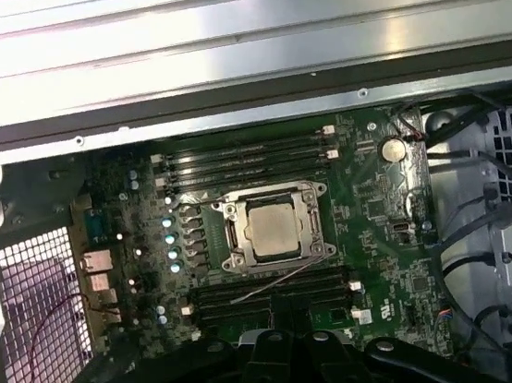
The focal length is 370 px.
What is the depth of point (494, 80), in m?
0.171
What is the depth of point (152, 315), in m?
0.333
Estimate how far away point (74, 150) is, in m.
0.177
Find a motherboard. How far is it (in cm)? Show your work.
Pixel: (207, 226)
Opposite edges: (84, 253), (434, 226)
Size in pixels = √((434 − 84)² + (253 − 226)²) = 351 px
Actual size ≈ 30.0 cm
Distance = focal length × actual size ÷ size in pixels = 370 × 30.0 ÷ 351 = 31.6 cm
